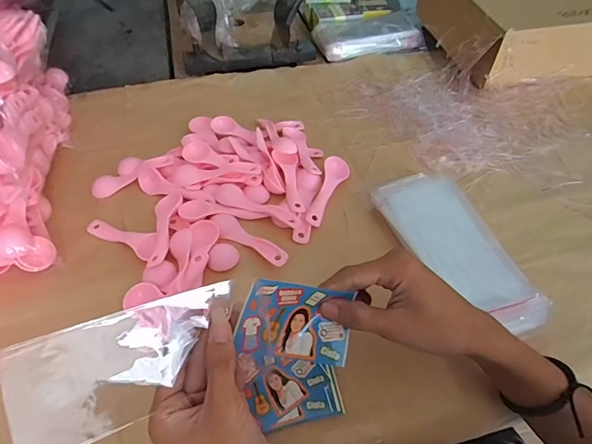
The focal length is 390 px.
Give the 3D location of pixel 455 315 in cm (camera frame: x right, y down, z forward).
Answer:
(12.1, 7.1, 29.8)

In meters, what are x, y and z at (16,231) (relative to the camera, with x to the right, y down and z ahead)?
(-0.299, 0.010, 0.419)

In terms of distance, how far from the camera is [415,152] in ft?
1.812

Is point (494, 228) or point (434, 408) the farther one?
point (494, 228)

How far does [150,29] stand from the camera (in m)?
0.801

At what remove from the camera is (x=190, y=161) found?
19.85 inches

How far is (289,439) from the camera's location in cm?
33.6

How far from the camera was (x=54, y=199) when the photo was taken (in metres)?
0.501

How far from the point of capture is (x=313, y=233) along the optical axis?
1.559 ft

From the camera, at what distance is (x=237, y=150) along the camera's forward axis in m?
0.528

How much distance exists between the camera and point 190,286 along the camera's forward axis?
41.5cm

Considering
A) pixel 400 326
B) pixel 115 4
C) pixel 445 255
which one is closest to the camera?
pixel 400 326

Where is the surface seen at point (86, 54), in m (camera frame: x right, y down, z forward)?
(-0.396, -0.317, 0.731)

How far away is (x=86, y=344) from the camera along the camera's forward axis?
251mm

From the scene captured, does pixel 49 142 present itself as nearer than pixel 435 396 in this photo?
No

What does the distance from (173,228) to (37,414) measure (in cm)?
25.0

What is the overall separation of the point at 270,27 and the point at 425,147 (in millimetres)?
443

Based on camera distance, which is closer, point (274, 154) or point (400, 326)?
point (400, 326)

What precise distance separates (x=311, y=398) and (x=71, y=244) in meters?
0.320

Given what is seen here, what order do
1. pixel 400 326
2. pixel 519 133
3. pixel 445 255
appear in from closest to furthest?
1. pixel 400 326
2. pixel 445 255
3. pixel 519 133

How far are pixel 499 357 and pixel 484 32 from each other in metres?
0.535

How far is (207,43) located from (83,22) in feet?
1.073

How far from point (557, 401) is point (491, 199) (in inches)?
10.34
